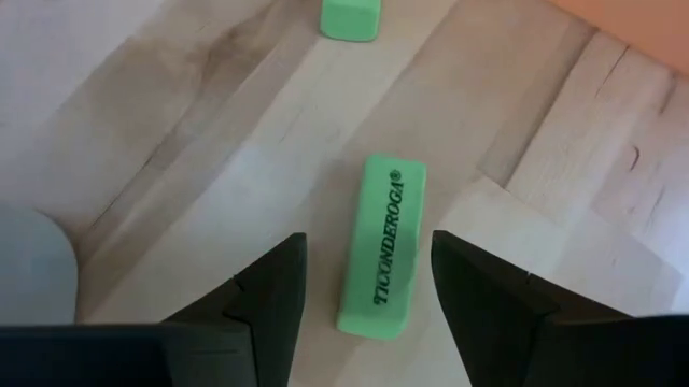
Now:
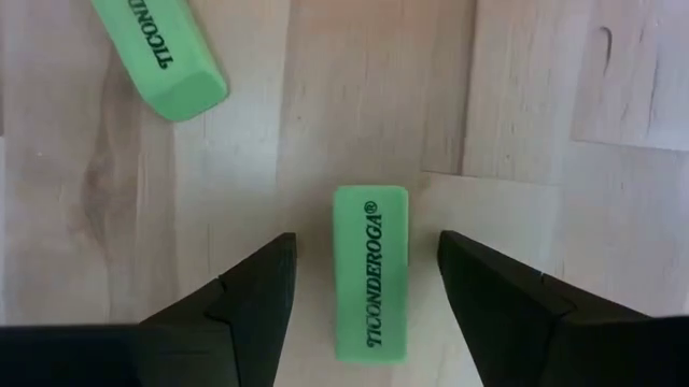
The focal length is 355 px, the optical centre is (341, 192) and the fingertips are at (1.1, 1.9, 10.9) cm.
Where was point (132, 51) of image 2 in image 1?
out of view
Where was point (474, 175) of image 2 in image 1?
[512, 194]
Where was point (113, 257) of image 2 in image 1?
[206, 94]
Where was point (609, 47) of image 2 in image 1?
[635, 162]
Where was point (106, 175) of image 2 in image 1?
[246, 37]
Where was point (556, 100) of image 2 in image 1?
[589, 175]
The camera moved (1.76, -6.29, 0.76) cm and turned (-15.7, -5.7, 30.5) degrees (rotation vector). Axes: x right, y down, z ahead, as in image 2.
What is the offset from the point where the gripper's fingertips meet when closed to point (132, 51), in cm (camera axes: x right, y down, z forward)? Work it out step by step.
Match in image 1: out of view, so can't triangulate
Depth ≈ 9.8 cm
Right of the camera = (x - centre x) × depth / focal length = (132 - 341) × 9.8 / 355 = -5.8 cm
Down from the camera = (y - centre y) × depth / focal length = (51 - 192) × 9.8 / 355 = -3.9 cm
Offset = (right, down, depth) - fingertips = (-5.8, -3.9, 9.8) - (1.1, 1.9, 10.9) = (-6.9, -5.8, -1.1) cm
Would the fingertips close on that exact spot? no
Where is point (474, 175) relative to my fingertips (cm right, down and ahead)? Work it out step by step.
Match in image 1: (512, 194)
Lens distortion: small
Corrected for the turn = (512, 194) rotated by (15.7, 5.7, -30.5) degrees = (518, -15)
Shift in y = -15 - 175 = -190 px
Pixels from centre = -15 - 192 = -207 px
Depth = (focal length × move down - pixels from centre × move ahead) / shift = (355 × (-6.29) - (-207) × 0.76) / (-190) = (-2232.95 - (-157.32)) / (-190) = -2075.63 / (-190) = 10.9 cm
Right of the camera = (x - centre x) × depth / focal length = (474 - 341) × 10.9 / 355 = 4.1 cm
Down from the camera = (y - centre y) × depth / focal length = (175 - 192) × 10.9 / 355 = -0.5 cm
Offset = (right, down, depth) - fingertips = (4.1, -0.5, 10.9) - (1.1, 1.9, 10.9) = (3.0, -2.4, 0.0) cm
Would the fingertips close on that exact spot? no
